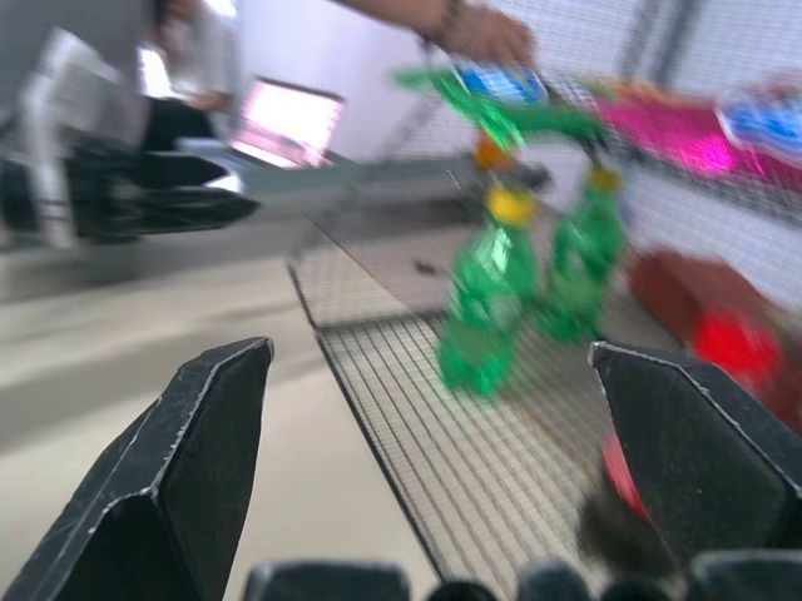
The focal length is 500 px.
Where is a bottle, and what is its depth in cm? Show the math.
Position in the image: (494, 281)
Opposite edges: (452, 282), (531, 297)
Apparent size = √((531 - 452)² + (297 - 282)²) = 80 px
Actual size ≈ 5.3 cm
Depth = focal length · actual size / apparent size = 500 · 5.3 / 80 = 33.1 cm
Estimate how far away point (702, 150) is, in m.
0.181
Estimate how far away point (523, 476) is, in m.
0.315
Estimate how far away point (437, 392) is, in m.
0.371
